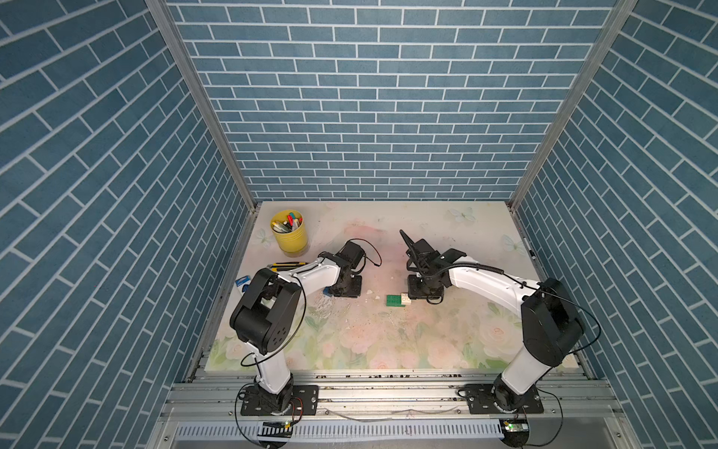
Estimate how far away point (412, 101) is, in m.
0.91
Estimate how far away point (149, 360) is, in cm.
69.3
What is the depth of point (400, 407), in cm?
74.6
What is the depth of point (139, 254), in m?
0.66
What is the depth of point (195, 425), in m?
0.72
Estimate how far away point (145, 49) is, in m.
0.68
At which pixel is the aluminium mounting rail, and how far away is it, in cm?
(356, 408), 74.5 cm
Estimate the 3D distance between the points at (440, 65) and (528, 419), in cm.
102.6
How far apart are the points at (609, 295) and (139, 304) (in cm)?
123.6
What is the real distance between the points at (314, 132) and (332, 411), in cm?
88.5
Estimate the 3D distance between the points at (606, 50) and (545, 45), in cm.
16.6
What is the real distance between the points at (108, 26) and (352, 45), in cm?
55.0
